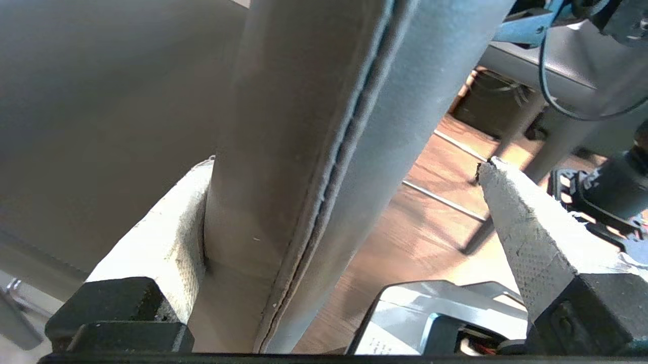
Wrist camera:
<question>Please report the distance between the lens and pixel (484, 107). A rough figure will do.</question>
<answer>1.41 m</answer>
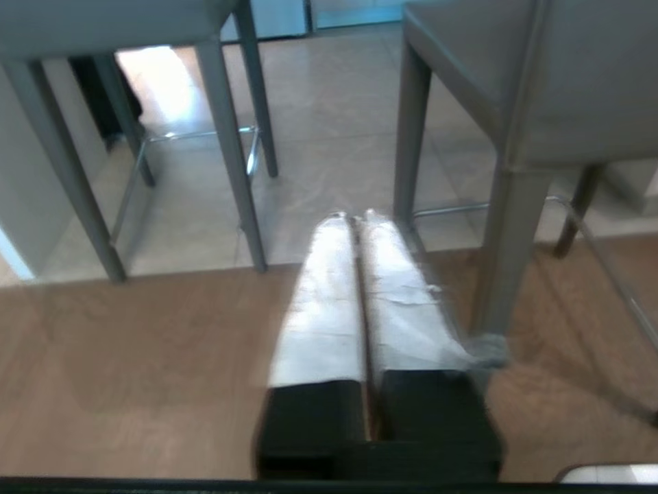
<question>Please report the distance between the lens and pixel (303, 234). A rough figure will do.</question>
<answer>1.15 m</answer>
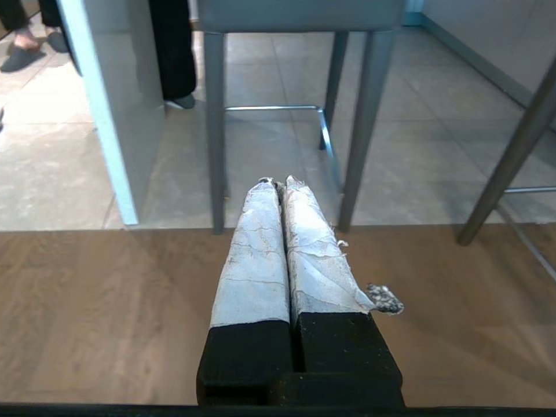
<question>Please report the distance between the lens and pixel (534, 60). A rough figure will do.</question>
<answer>1.57 m</answer>
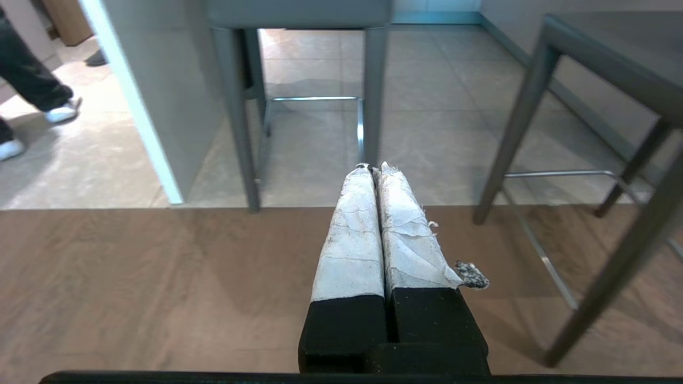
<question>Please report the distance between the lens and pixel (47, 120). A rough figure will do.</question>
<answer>1.44 m</answer>
